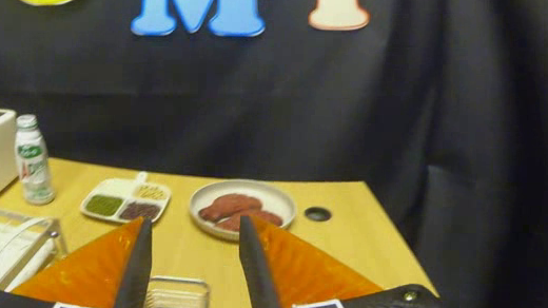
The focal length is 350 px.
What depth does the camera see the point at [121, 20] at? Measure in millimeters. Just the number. 748
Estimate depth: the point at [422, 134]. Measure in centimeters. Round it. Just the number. 96
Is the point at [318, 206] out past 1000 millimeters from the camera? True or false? false
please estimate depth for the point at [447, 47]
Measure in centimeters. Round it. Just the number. 85
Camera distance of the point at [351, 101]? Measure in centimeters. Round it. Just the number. 92
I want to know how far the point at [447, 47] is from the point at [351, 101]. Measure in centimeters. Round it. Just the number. 34
